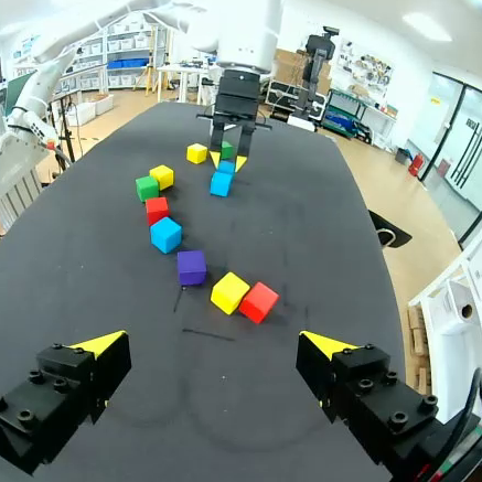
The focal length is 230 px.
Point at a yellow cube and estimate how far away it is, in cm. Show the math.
Position in the image: (228, 291)
Edges: (217, 284), (240, 301)
Apparent size = √((240 - 217)² + (301 - 284)²) = 29 px
Actual size ≈ 3.1 cm
Distance = focal length · actual size / apparent size = 230 · 3.1 / 29 = 24.6 cm
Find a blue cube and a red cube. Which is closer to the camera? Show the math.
Blue cube: at (164, 231), depth ≈ 29.1 cm
Red cube: at (255, 306), depth ≈ 24.2 cm
Comparison: 24.2 < 29.1
Answer: red cube
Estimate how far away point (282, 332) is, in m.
0.258
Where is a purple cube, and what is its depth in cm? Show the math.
Position in the image: (191, 260)
Edges: (192, 250), (192, 285)
Apparent size = 285 - 250 = 35 px
Actual size ≈ 4.0 cm
Distance = focal length · actual size / apparent size = 230 · 4.0 / 35 = 26.3 cm
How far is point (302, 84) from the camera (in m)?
1.914
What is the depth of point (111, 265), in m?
0.282
